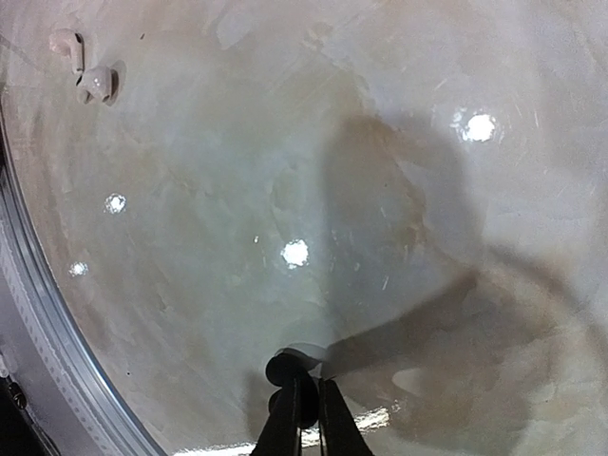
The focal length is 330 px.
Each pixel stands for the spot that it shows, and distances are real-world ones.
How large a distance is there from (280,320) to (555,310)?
0.285 feet

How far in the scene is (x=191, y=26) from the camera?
9.8 centimetres

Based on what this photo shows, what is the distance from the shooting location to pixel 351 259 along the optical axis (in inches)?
3.63

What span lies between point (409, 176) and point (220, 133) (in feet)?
0.201

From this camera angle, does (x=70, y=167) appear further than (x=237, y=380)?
Yes

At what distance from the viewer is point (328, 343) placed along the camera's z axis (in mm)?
100

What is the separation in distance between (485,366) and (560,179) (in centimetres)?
5.8

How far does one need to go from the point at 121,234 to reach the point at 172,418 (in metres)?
0.106

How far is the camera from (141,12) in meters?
0.107

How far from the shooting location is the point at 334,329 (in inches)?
3.87

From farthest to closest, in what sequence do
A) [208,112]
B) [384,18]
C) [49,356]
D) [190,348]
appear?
[49,356] > [190,348] > [208,112] > [384,18]

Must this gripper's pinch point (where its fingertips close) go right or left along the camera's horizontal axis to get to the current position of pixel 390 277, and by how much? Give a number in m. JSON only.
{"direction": "right", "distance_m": 0.023}

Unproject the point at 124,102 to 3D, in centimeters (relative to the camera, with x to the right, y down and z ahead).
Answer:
(-7.7, -5.3, 11.7)

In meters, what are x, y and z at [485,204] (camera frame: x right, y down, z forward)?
(0.047, -0.006, 0.075)

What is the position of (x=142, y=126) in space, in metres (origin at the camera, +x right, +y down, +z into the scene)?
(-0.066, -0.040, 0.115)

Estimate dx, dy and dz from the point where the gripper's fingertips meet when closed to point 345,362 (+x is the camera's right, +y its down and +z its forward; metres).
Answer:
(0.012, -0.008, 0.006)

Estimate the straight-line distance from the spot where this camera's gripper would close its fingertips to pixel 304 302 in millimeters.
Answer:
30

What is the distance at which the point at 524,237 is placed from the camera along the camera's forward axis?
0.236 feet

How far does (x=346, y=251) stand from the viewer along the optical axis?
0.303ft

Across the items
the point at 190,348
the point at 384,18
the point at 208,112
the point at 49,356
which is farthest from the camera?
the point at 49,356

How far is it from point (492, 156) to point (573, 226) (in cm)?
3.0

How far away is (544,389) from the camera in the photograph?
74 millimetres

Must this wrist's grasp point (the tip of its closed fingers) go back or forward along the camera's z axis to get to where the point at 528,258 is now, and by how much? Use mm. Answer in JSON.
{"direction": "back", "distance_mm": 21}

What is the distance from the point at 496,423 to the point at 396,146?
96 millimetres

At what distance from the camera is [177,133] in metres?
0.108

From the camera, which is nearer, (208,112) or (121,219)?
(208,112)
